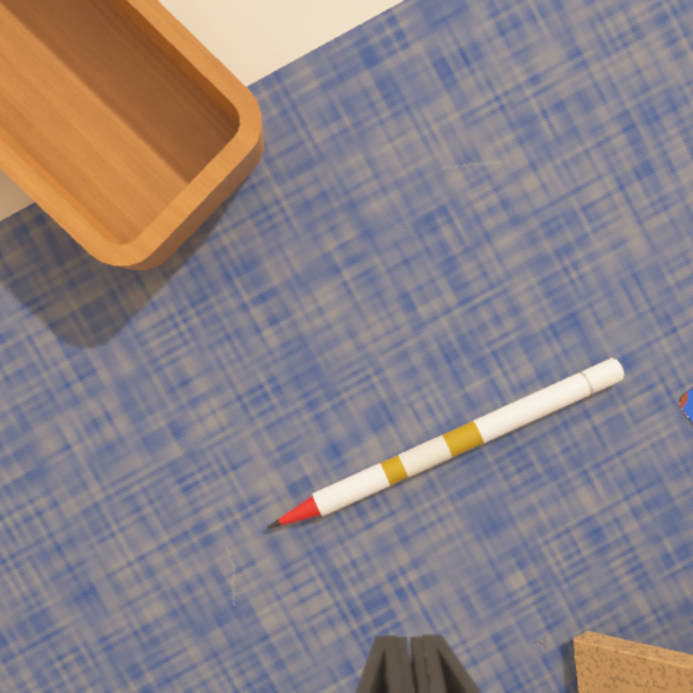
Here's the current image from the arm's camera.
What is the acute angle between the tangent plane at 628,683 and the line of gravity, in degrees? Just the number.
38

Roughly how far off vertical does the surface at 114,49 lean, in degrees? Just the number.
90

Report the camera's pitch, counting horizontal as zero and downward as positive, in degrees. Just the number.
85

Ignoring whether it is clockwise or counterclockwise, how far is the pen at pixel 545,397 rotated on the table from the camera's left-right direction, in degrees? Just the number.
24

